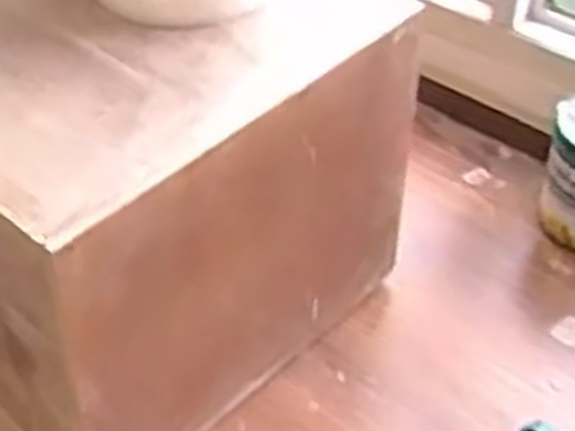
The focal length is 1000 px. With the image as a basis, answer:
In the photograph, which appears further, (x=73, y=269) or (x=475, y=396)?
(x=475, y=396)

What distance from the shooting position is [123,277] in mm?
1068

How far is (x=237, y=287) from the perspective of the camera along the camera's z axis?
129.7cm

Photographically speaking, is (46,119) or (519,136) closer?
(46,119)

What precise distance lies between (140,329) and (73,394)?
11.6 centimetres

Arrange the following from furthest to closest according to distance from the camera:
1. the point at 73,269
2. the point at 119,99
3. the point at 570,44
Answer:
the point at 570,44, the point at 119,99, the point at 73,269

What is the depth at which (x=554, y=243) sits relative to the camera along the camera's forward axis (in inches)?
67.77

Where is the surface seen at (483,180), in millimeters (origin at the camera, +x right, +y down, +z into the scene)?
(337, -62, 1816)

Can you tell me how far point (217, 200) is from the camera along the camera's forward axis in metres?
1.064

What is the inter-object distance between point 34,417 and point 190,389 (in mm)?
207

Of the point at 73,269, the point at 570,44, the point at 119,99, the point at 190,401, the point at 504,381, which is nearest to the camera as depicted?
the point at 73,269

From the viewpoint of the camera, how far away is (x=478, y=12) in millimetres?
1857

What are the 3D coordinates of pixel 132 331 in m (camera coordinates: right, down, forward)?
(-0.176, 0.132, 1.130)

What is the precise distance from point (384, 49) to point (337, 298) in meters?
0.400

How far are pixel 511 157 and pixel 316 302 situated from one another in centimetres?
57.5

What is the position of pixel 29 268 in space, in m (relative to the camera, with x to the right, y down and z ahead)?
(-0.268, 0.056, 1.024)

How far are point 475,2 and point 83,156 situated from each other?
102.2 centimetres

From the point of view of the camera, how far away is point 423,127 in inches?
78.84

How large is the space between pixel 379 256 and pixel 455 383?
224 millimetres

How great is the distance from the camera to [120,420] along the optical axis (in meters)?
1.214

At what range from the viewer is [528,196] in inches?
71.47

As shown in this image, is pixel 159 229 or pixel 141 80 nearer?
pixel 159 229

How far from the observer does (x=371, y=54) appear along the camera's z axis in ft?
4.206
